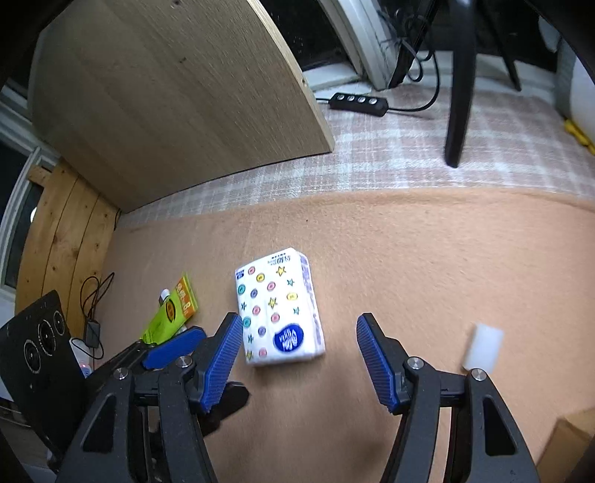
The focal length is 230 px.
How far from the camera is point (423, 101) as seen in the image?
0.592 ft

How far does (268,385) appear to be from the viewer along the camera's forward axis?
168 mm

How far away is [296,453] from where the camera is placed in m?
0.136

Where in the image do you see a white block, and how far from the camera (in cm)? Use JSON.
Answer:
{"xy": [483, 346], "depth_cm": 9.9}

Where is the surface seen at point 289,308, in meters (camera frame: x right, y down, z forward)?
(-0.006, 0.033, 0.149)

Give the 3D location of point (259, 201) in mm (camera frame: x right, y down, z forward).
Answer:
(-42, -59, 237)

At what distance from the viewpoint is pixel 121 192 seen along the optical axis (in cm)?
38.3

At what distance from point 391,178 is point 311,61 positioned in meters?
0.230

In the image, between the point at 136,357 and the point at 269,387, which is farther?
the point at 269,387

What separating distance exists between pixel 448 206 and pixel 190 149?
0.292 metres

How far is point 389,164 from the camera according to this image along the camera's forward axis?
0.592ft

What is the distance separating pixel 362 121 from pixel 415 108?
63 millimetres

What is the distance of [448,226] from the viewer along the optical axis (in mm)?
142

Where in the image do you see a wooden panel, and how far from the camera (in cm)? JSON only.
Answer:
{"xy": [167, 104], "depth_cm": 18.4}

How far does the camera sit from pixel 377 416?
12.4cm

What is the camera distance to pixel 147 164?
28.5cm

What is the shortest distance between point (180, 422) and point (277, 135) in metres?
0.238

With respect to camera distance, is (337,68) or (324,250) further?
(337,68)

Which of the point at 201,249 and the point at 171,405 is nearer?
the point at 171,405
